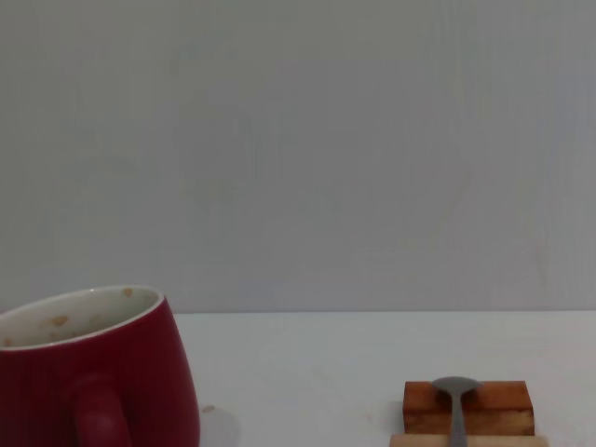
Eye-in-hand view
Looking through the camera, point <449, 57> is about 14.7 inches away.
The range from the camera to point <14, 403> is 8.5 inches.
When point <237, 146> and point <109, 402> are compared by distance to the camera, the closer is point <109, 402>.
